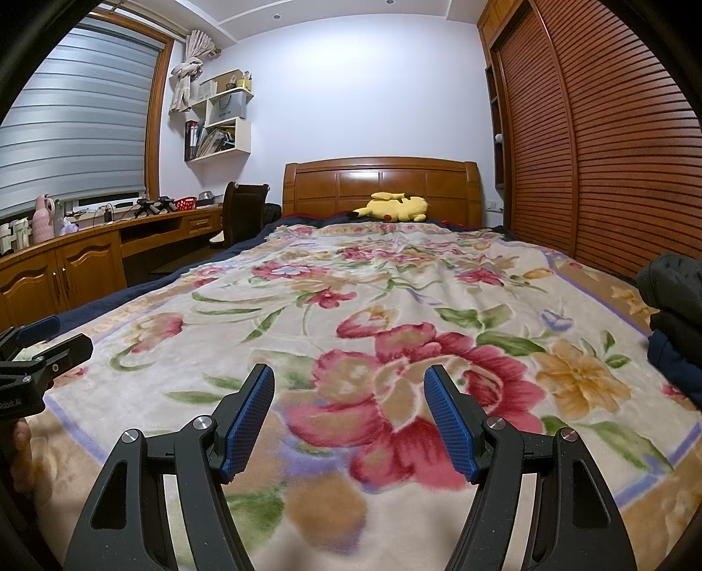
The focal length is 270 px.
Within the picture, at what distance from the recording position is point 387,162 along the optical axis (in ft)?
7.17

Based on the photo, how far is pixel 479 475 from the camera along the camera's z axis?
0.193 ft
